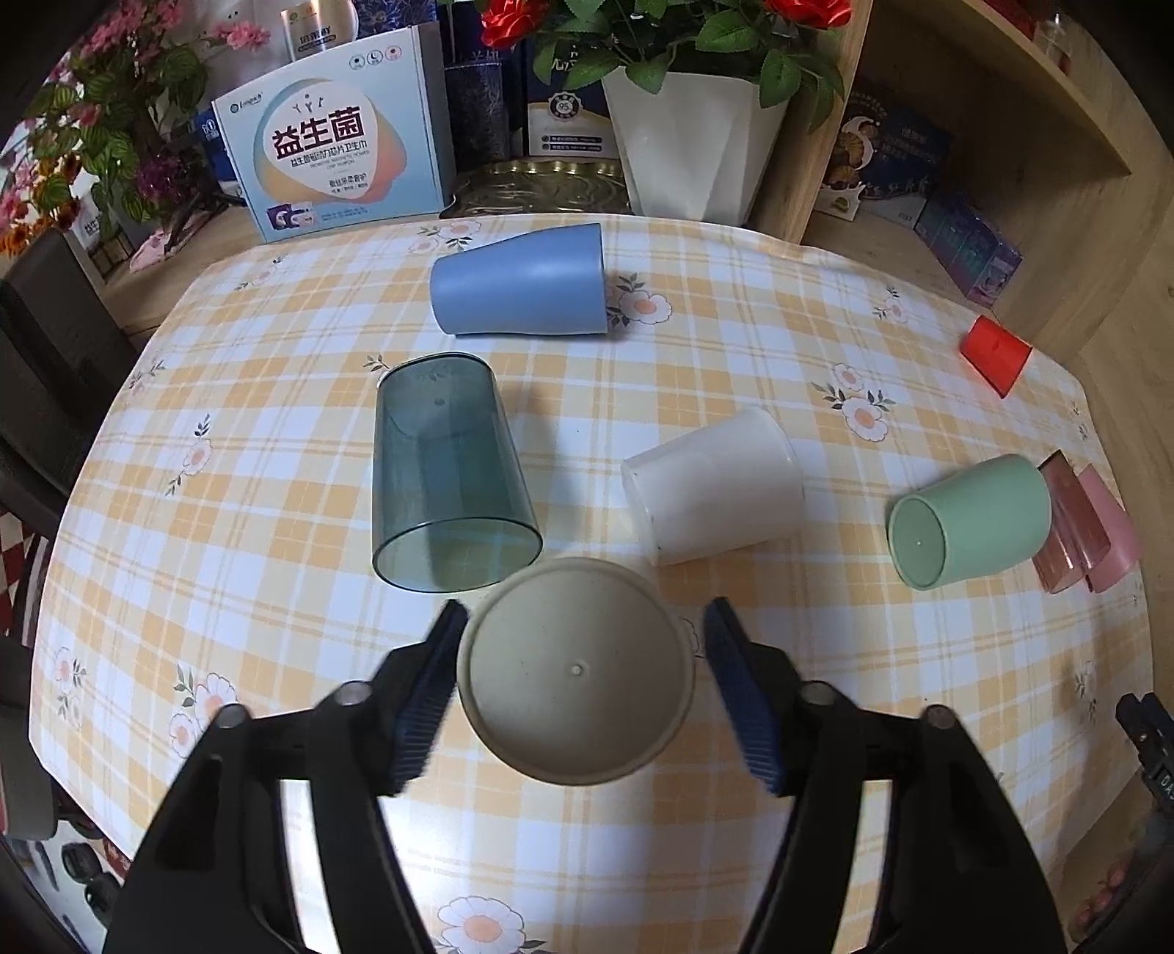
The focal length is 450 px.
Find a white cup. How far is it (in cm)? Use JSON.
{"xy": [719, 488], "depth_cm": 17.7}
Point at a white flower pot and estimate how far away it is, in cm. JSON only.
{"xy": [695, 144], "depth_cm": 28.7}
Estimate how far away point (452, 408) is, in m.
0.18
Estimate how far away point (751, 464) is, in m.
0.18
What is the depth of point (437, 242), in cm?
35.1
